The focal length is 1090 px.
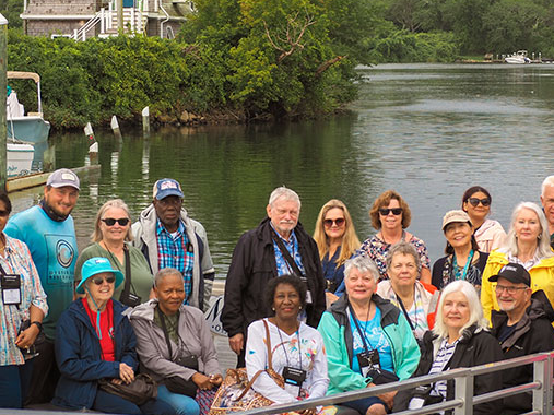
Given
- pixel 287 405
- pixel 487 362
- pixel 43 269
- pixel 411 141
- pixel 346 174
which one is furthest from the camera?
pixel 411 141

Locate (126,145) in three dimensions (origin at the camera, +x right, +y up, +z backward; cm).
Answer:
(-589, 242, -4278)

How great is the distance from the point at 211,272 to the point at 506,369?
7.90ft

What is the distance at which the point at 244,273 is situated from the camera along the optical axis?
695 centimetres

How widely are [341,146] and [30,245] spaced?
1448 inches

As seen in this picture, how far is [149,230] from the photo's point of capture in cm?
708

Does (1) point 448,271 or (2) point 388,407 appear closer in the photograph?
(2) point 388,407

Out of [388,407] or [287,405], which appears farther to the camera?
[388,407]

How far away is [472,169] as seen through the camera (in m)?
34.5

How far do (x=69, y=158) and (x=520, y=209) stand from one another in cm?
3225

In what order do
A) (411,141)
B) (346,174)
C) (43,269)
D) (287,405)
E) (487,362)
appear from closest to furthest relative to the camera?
(287,405) < (487,362) < (43,269) < (346,174) < (411,141)

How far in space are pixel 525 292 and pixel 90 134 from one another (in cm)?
3114

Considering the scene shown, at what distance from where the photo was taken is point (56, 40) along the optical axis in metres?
52.7

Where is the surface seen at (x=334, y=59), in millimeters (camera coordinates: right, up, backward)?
(3035, 7759, -57051)

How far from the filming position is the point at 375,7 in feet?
219

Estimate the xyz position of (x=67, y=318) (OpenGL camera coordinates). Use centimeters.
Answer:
(-115, -61, -602)

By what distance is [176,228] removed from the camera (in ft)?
23.5

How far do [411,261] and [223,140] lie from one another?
3964cm

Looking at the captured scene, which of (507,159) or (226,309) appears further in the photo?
(507,159)

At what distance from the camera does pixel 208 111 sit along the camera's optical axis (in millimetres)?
55962

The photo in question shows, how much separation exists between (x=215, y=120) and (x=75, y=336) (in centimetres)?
5020

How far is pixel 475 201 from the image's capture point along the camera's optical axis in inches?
303

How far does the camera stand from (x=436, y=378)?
4.75m
